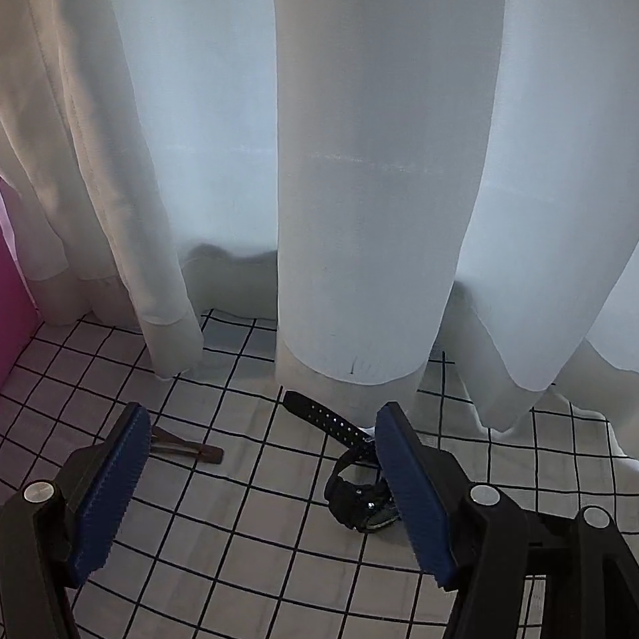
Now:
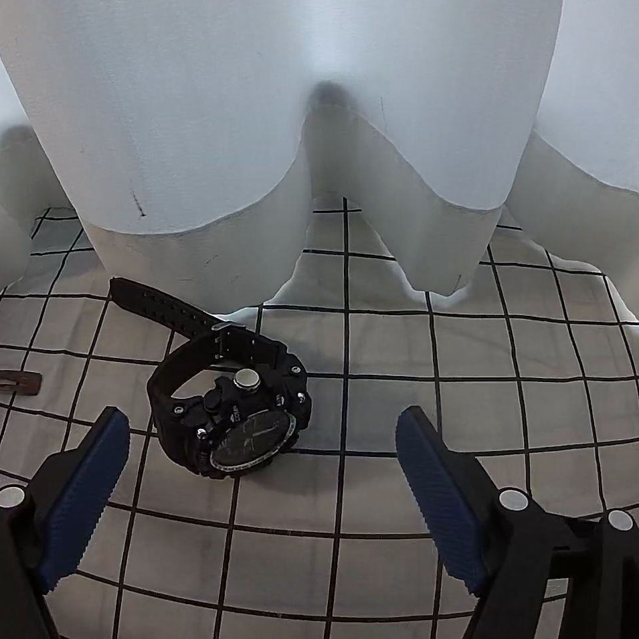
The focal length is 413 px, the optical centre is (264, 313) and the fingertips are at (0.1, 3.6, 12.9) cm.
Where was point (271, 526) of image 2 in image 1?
[383, 564]
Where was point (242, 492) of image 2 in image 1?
[368, 542]
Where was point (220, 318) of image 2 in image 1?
[366, 433]
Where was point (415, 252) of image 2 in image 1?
[489, 406]
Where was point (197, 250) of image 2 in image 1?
[372, 395]
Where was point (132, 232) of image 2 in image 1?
[335, 377]
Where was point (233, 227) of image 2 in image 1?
[397, 384]
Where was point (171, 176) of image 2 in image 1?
[378, 357]
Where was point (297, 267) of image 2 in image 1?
[412, 402]
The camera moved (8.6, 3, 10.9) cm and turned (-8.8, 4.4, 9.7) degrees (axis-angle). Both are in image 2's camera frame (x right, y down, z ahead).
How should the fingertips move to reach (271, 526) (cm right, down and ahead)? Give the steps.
In image 1: (383, 564)
Lens distortion: too large to triangulate
Estimated depth: about 16.2 cm
Right of the camera: about 0.3 cm
Down from the camera: about 9.3 cm
From the fingertips = (right, down, depth) - fingertips = (0.3, 9.3, 16.2) - (0.1, 3.6, 12.9) = (0.2, 5.7, 3.3) cm
Is that point where the fingertips would close? no
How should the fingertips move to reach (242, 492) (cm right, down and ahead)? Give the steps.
In image 1: (368, 542)
Lens distortion: too large to triangulate
Estimated depth: about 17.2 cm
Right of the camera: about -1.0 cm
Down from the camera: about 8.0 cm
From the fingertips = (right, down, depth) - fingertips = (-1.0, 8.0, 17.2) - (0.1, 3.6, 12.9) = (-1.1, 4.4, 4.3) cm
Is that point where the fingertips would close? no
